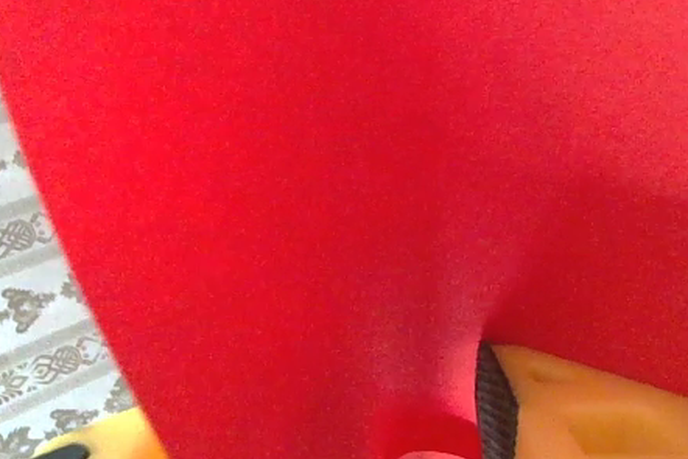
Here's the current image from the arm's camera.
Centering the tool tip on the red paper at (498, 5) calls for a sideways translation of 1.0 cm to the right.
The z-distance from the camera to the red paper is 6.6 cm.
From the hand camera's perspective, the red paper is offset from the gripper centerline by 5.7 cm up.
